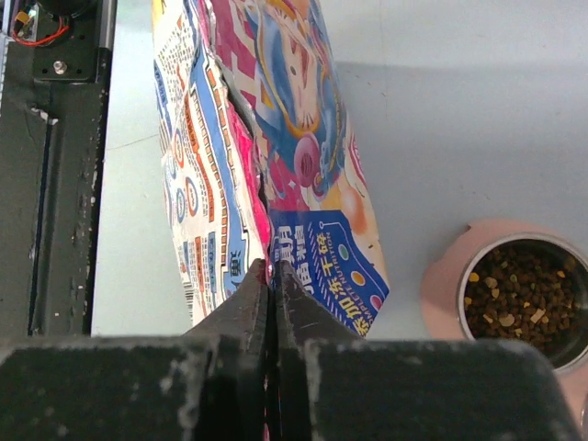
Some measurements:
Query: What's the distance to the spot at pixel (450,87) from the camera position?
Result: 0.437 meters
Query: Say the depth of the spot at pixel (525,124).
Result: 0.434 meters
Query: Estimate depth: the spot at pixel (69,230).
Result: 0.419 meters
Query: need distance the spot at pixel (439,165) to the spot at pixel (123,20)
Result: 0.391 meters
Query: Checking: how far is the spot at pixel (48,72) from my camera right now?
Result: 0.428 meters
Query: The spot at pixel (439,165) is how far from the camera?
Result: 0.430 meters
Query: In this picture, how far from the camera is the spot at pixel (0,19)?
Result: 0.440 meters
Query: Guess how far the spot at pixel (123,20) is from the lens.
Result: 0.443 meters
